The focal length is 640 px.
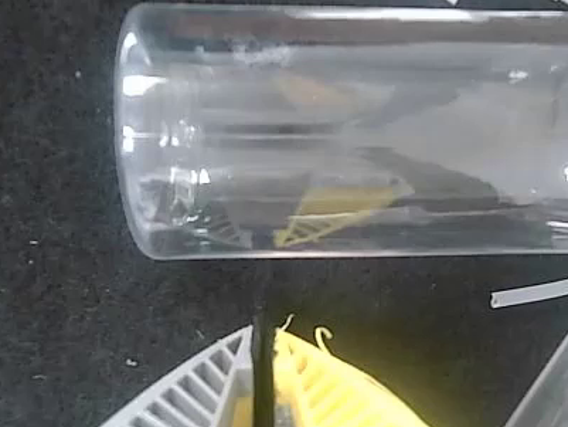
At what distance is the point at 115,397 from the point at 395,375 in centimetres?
5.8

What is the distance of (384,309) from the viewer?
0.133 metres

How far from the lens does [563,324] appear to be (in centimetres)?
13.2

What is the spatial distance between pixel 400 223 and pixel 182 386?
0.186 feet

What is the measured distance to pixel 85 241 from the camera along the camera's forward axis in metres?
0.136

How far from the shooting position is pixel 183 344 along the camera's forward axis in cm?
13.4

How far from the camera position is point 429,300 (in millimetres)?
133

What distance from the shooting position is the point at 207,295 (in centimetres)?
13.5

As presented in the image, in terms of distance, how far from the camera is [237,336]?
0.451 ft

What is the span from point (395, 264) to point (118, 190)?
0.197 feet

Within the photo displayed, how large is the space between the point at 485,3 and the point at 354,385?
85mm

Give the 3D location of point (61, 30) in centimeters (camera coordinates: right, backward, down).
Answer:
(-4.5, -13.9, -3.7)

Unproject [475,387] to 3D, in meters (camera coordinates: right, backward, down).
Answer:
(0.040, -0.131, 0.037)

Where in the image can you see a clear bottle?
(419, 135)

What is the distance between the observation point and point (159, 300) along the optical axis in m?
0.134
